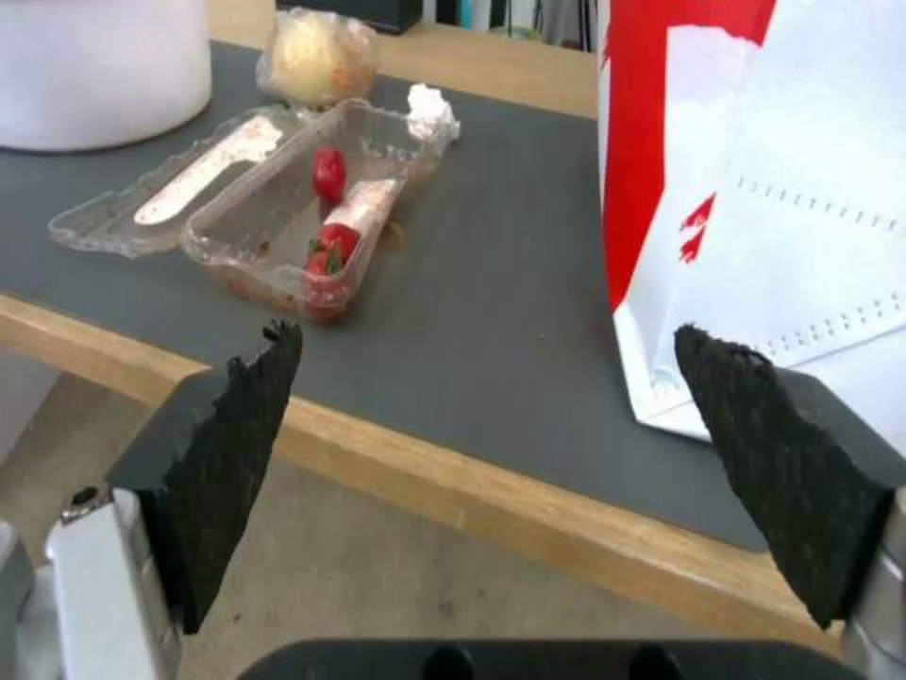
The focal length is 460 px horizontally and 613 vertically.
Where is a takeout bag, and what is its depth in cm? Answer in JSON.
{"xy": [755, 189], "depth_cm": 17.5}
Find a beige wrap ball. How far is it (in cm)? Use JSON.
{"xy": [316, 59], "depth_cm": 42.5}
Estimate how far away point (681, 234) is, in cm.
19.6
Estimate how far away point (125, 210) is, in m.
0.291
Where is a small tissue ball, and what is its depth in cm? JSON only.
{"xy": [431, 109], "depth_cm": 41.3}
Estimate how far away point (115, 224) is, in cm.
28.0
